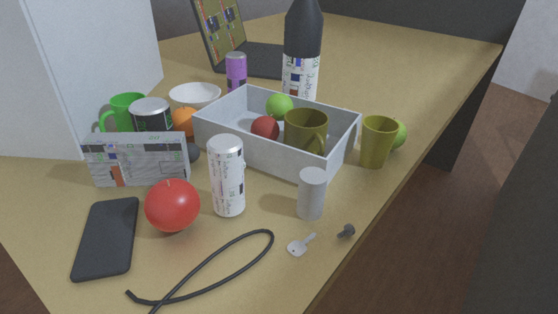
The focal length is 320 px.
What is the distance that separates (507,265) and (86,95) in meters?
1.075

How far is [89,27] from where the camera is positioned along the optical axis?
0.627 meters

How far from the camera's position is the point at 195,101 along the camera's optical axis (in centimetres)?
86.4

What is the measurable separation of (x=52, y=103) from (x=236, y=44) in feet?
2.528

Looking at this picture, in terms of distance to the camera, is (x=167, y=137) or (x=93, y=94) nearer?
(x=167, y=137)

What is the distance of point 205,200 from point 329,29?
4.288 ft

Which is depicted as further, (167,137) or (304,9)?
(304,9)

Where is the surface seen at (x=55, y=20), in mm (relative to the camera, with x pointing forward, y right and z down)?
(539, -378, -232)

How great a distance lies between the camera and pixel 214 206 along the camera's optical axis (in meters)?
0.521

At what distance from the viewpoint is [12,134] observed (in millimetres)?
610

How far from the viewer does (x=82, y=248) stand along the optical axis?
455 mm

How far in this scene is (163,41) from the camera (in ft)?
4.337

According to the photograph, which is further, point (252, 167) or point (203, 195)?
point (252, 167)

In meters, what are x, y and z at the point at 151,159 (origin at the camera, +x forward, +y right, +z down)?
(0.549, -0.220, 0.005)

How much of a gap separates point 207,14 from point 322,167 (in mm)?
728

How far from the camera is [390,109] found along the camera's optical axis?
0.874 m

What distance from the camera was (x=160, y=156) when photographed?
0.546 metres
